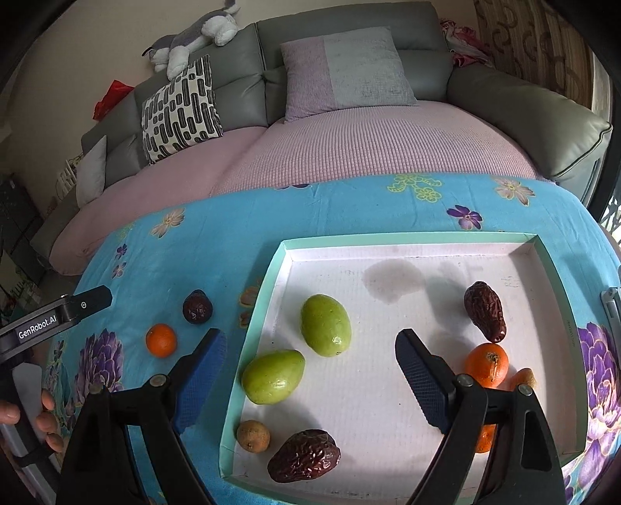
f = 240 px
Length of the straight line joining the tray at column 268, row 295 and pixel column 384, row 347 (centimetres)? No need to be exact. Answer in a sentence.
The Euclidean distance from the tray at column 268, row 295 to pixel column 384, row 347 measures 11 centimetres.
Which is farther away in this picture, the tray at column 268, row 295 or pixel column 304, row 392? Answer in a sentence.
Of the tray at column 268, row 295 and pixel column 304, row 392, the one sitting further away is the tray at column 268, row 295.
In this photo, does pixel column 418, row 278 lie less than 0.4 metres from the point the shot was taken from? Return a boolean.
True
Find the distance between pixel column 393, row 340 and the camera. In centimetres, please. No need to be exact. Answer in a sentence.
Pixel column 393, row 340 is at a depth of 18 centimetres.
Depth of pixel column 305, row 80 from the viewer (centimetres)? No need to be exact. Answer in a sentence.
From the lens, pixel column 305, row 80 is about 56 centimetres away.
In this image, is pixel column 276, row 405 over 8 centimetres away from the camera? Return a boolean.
True
